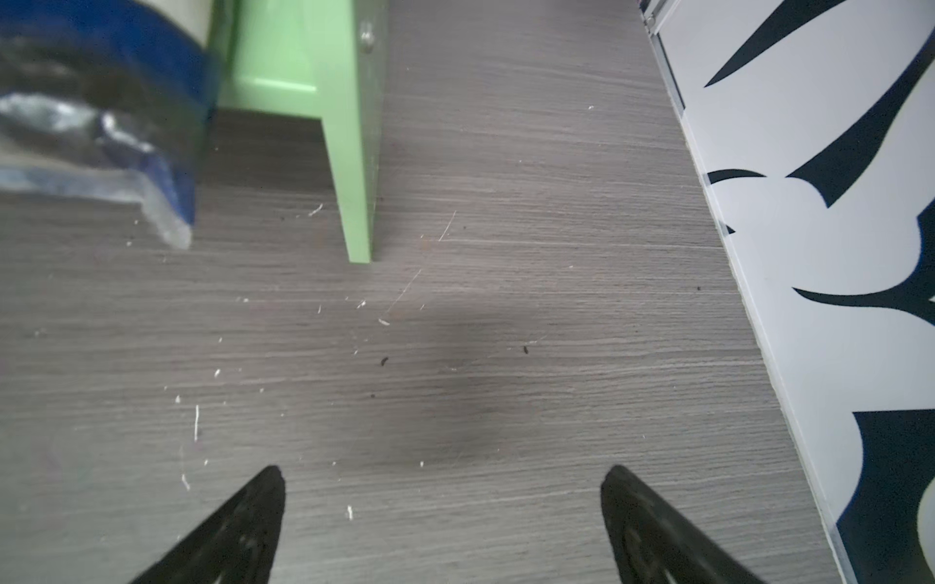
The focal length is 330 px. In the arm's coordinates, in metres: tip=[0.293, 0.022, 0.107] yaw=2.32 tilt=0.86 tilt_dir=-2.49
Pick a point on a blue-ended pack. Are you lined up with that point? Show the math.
Blue-ended pack: at (108, 80)
Spot straight below the gripper: (424, 460)
Offset right in the picture ≈ -0.074 m
Offset up in the picture ≈ 0.074 m
Picture right, in the arm's axes = (cos(yaw), sin(yaw)) = (cos(2.32), sin(2.32)) = (-0.681, 0.732)
Picture up, in the arm's axes = (-sin(yaw), cos(yaw)) = (-0.732, -0.681)
Move = offset right * picture right + offset up * picture up = -0.074 * (-0.681, 0.732) + 0.074 * (-0.732, -0.681) = (-0.004, -0.105) m
Target = tip + move = (0.293, 0.022) + (-0.004, -0.105) = (0.289, -0.083) m
Length of the move = sqrt((-0.004)^2 + (-0.105)^2) = 0.105 m
Lined up (within 0.02 m)? 0.105 >= 0.02, so no
